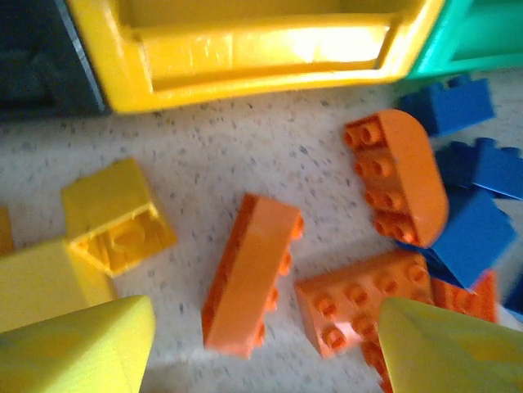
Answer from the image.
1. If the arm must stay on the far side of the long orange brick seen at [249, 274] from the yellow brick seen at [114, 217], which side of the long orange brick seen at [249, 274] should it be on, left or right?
right
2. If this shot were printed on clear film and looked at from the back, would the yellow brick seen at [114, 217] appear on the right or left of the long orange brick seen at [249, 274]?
right
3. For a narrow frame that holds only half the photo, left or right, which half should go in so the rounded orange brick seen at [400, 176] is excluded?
left
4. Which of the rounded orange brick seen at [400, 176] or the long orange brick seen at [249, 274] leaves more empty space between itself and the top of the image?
the long orange brick
